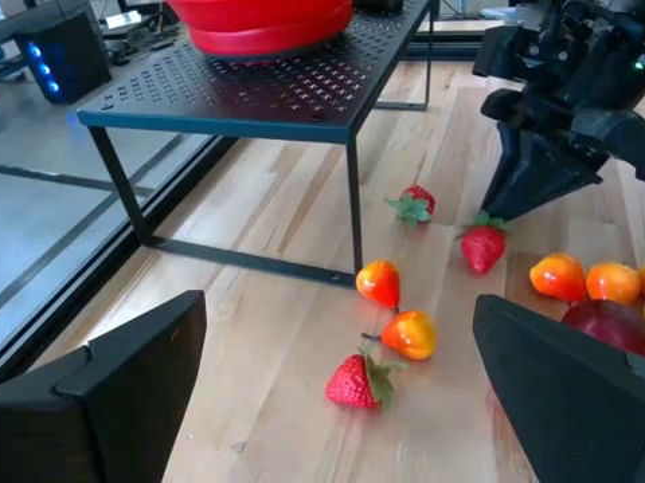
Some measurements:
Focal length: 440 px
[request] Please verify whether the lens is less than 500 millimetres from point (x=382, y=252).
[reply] Yes
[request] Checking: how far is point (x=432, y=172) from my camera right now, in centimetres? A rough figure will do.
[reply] 45 centimetres
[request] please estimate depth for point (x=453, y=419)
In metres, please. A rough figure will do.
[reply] 0.26 metres
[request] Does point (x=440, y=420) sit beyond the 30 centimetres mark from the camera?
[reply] No
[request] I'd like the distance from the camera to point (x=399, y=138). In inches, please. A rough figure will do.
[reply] 20 inches
